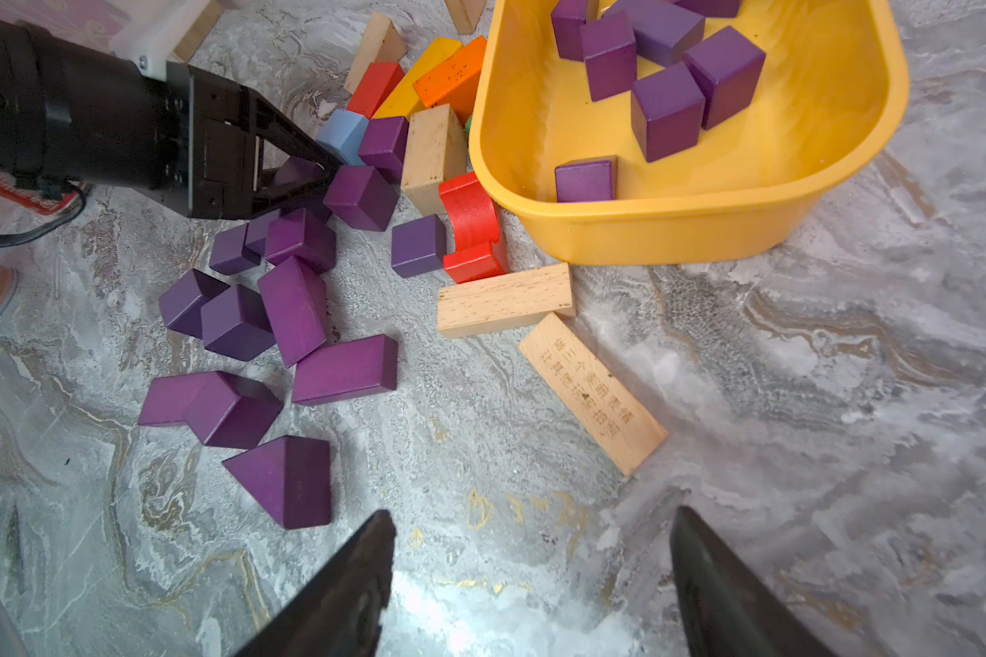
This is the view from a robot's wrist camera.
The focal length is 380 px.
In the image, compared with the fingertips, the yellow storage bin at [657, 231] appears higher.
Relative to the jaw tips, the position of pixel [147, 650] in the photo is lower.
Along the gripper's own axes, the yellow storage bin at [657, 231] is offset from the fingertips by 5.2 cm to the right, 4.8 cm up and 8.9 cm forward.
